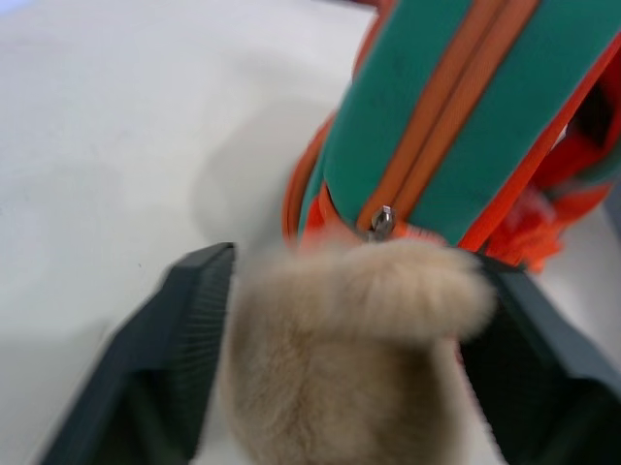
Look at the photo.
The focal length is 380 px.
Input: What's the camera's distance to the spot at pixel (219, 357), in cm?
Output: 9
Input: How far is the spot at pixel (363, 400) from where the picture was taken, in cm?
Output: 8
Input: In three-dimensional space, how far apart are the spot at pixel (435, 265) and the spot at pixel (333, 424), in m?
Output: 0.04
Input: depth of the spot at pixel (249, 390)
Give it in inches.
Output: 3
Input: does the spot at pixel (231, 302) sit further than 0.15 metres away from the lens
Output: No.
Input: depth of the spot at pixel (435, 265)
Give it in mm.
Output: 75
